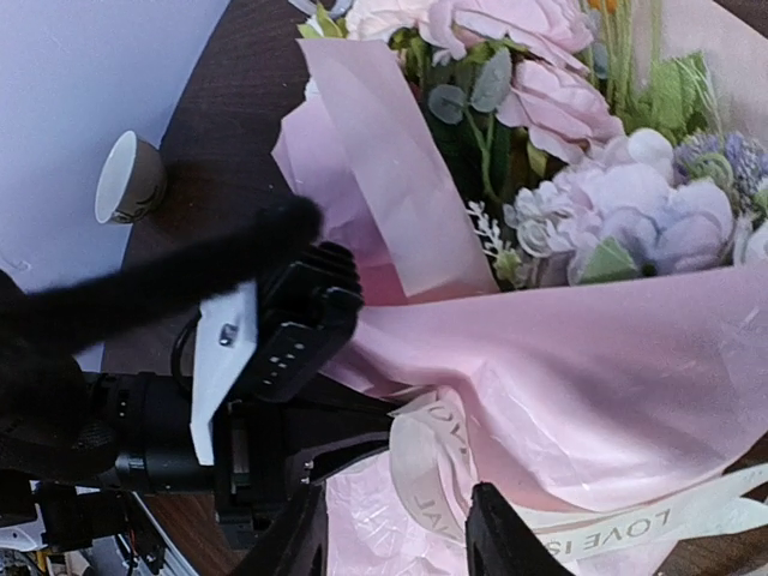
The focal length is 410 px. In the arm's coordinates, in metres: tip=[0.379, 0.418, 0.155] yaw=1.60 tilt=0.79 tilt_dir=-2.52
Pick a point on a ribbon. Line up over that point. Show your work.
Ribbon: at (432, 468)
Spot straight below the gripper: (482, 453)
Offset right in the picture: about -0.027 m
Offset up in the picture: about -0.010 m
Picture right, in the arm's axes = (cos(yaw), sin(yaw)) = (cos(1.60), sin(1.60)) = (-0.029, 1.000)
Picture up, in the arm's axes = (-sin(yaw), cos(yaw)) = (-1.000, -0.029)
Move = offset right * picture right + offset up * picture up = -0.027 * (-0.029, 1.000) + (-0.010) * (-1.000, -0.029) = (0.011, -0.027) m
Goal = tip + move = (0.379, 0.418) + (0.011, -0.027) = (0.390, 0.391) m
Distance to move = sqrt(0.011^2 + (-0.027)^2) = 0.029 m
Lined up already (within 0.02 m)? 0.029 >= 0.02, so no
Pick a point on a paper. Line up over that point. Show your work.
Paper: at (576, 384)
Spot straight below the gripper: (482, 453)
Offset right in the picture: about 0.040 m
Offset up in the picture: about 0.027 m
Picture right, in the arm's axes = (cos(yaw), sin(yaw)) = (cos(1.60), sin(1.60)) = (-0.029, 1.000)
Picture up, in the arm's axes = (-sin(yaw), cos(yaw)) = (-1.000, -0.029)
Move = offset right * picture right + offset up * picture up = 0.040 * (-0.029, 1.000) + 0.027 * (-1.000, -0.029) = (-0.028, 0.039) m
Goal = tip + move = (0.379, 0.418) + (-0.028, 0.039) = (0.351, 0.457) m
Distance to move = sqrt((-0.028)^2 + 0.039^2) = 0.048 m
Lined up already (within 0.02 m)? 0.048 >= 0.02, so no
